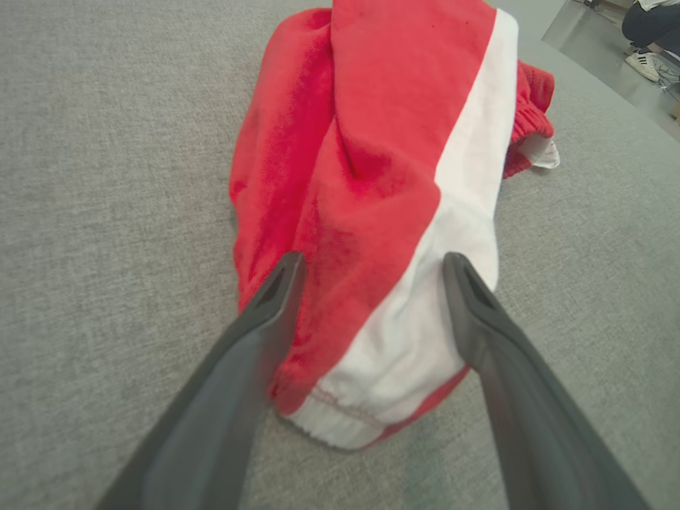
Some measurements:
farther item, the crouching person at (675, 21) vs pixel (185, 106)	The crouching person at (675, 21).
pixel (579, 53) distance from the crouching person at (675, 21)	73.2 cm.
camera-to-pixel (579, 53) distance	211.7 cm.
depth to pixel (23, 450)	8.3 cm.
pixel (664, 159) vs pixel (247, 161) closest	Pixel (247, 161).
